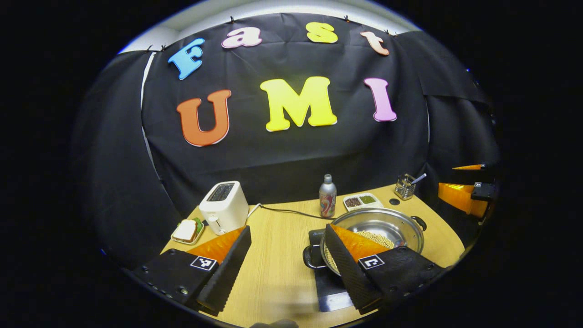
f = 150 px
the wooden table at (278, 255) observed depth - 36 cm
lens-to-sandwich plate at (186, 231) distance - 40 cm
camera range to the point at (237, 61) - 49 cm
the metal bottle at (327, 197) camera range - 46 cm
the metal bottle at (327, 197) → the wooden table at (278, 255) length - 27 cm
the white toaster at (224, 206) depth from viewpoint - 40 cm
